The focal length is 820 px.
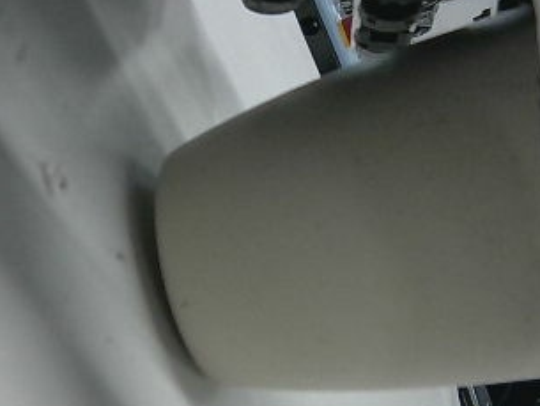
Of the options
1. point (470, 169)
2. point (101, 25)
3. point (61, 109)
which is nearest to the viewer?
point (470, 169)

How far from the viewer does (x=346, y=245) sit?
0.13 m

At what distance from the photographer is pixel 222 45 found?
12.17 inches

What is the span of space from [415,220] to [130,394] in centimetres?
5.7

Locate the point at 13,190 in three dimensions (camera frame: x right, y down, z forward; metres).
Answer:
(-0.039, -0.002, 0.125)

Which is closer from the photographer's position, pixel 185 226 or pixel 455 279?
pixel 455 279

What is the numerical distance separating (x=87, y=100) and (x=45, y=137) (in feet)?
0.09

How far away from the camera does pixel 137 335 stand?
0.15m

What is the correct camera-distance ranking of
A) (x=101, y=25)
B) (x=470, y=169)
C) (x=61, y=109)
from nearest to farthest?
(x=470, y=169)
(x=61, y=109)
(x=101, y=25)

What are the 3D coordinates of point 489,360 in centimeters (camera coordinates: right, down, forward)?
(3.6, 2.6, 13.5)

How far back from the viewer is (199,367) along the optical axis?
174 mm

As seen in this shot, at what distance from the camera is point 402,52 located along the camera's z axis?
0.14 meters

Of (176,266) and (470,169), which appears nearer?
(470,169)

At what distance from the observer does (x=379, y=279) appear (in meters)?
0.13

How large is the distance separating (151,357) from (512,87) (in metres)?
0.08

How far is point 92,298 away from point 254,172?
0.03m

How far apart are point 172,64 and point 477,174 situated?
0.428 feet

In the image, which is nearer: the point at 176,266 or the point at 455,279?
the point at 455,279

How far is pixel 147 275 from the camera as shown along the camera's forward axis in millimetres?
165

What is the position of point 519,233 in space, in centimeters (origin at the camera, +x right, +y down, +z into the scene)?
(3.8, 0.5, 12.3)

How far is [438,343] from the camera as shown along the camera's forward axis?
0.14 m

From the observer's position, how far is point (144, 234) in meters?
0.17

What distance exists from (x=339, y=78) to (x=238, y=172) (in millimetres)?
24
